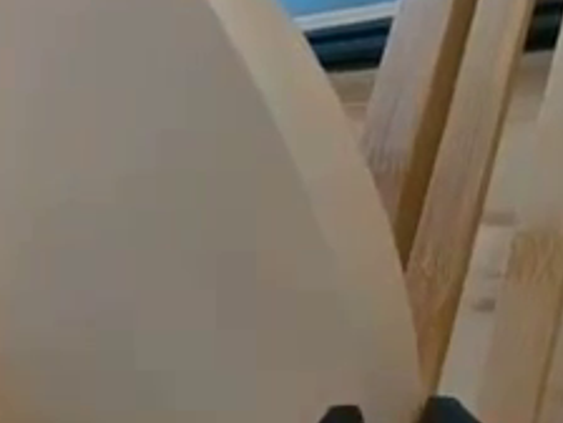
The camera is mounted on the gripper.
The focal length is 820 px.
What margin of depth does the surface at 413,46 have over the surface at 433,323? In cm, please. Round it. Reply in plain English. 4 centimeters farther.
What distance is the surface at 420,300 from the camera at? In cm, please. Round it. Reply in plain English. 20 centimeters from the camera.
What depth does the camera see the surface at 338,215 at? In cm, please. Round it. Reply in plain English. It's roughly 10 centimeters from the lens.
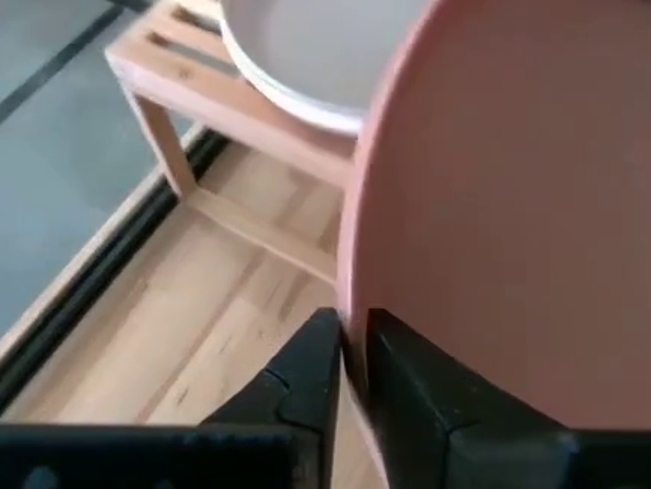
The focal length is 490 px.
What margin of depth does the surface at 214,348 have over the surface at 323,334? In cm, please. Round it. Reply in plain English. 28 centimeters farther.
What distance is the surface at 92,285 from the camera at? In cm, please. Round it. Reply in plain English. 38 centimeters from the camera.
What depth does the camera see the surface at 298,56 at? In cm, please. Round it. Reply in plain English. It's roughly 28 centimeters from the lens.
